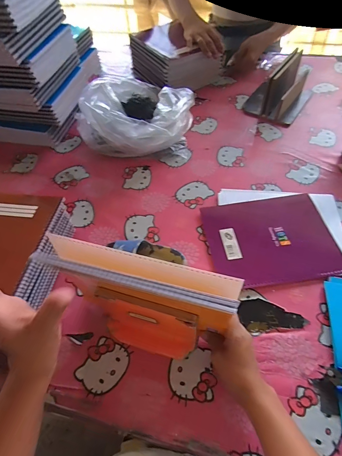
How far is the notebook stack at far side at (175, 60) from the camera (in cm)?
93.4
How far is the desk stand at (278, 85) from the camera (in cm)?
81.7
